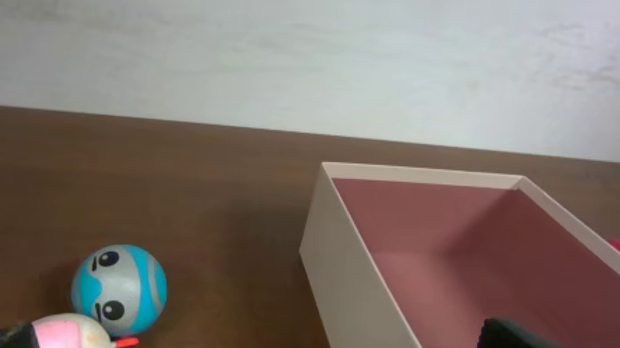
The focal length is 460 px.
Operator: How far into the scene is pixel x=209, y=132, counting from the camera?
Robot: 59.5 centimetres
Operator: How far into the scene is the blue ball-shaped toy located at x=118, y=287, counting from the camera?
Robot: 25.6 centimetres
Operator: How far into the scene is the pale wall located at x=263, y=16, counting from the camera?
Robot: 56.5 centimetres
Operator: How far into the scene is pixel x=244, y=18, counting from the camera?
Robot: 56.0 centimetres
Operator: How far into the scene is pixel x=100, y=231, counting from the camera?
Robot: 37.3 centimetres
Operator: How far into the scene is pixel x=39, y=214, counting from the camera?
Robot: 37.5 centimetres
